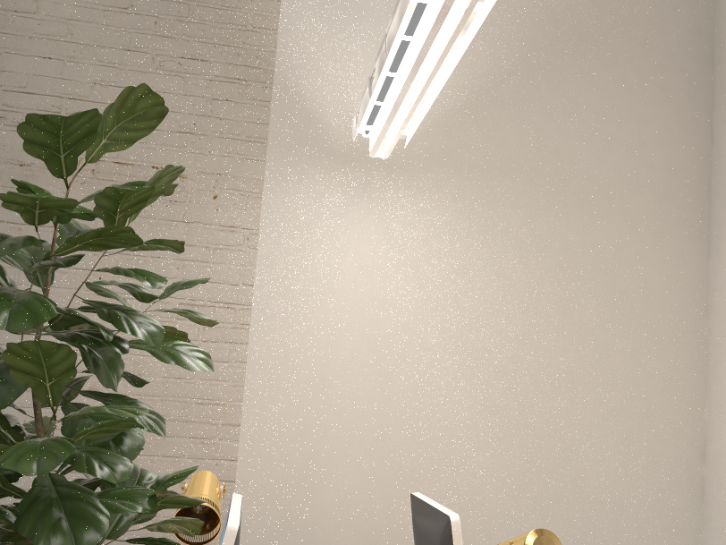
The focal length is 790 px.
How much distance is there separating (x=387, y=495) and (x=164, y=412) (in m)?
0.93

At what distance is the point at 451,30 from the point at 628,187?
1.80 metres

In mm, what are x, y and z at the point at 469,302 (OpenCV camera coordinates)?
(447, 124, 3300)

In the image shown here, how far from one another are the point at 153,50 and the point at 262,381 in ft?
4.60

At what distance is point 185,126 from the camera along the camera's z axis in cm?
325

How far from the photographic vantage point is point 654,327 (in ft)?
11.1

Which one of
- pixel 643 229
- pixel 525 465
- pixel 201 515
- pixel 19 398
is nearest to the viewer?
pixel 201 515

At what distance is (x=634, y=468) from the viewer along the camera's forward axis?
3287 mm

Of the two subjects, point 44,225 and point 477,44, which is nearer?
point 44,225

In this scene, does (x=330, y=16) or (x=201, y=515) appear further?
(x=330, y=16)

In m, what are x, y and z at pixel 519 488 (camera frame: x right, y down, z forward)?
(0.65, 0.89, 3.21)

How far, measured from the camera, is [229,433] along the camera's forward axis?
3.08 meters

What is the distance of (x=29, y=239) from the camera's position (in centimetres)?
75

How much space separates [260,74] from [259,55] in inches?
3.3

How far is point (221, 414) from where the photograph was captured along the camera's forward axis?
122 inches

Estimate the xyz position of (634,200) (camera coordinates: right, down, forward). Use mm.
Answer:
(1199, -320, 3476)

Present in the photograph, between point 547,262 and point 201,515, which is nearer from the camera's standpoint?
point 201,515

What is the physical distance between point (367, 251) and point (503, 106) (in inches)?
35.1

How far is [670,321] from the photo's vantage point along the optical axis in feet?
11.2

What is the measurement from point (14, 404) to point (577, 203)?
2928mm

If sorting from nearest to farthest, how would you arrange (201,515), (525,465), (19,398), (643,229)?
(201,515)
(19,398)
(525,465)
(643,229)

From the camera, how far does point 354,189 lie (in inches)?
130

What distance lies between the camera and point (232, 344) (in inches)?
123
